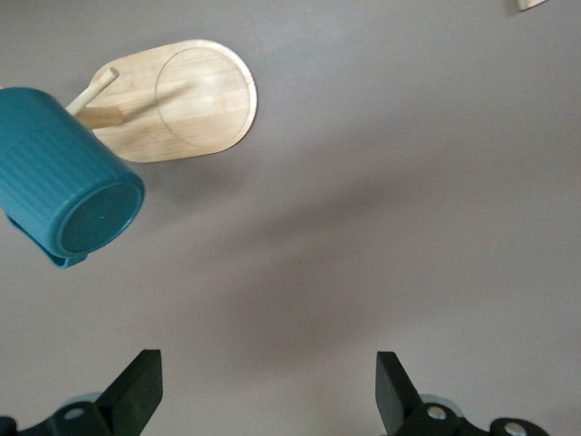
How far is point (x=302, y=183) from where the picture was taken (millimeters)? -> about 494 mm
Who's closer to the camera, point (x=83, y=172) or point (x=127, y=73)? -> point (x=83, y=172)
How far would I have to move to get from point (x=83, y=172) to point (x=385, y=55) in a straight line (millimeters)? -> about 369 mm
What is the depth value of point (x=335, y=383) (millimeters)? -> about 599 mm
What's the camera's distance to point (x=54, y=56) (millimeters)? -> about 449 mm
